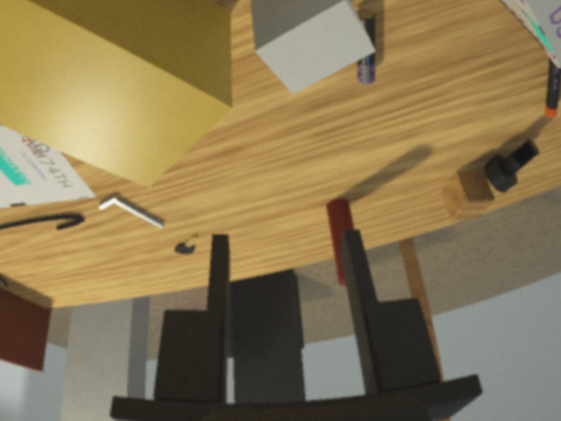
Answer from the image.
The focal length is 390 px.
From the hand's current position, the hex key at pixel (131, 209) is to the left.
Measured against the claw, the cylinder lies right.
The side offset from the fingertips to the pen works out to 20.1 cm right.
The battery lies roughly 11.8 cm from the fingertips.
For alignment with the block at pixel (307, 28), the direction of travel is right.
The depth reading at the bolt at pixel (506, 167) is 26.8 cm.
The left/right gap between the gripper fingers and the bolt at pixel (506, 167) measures 19.6 cm right.
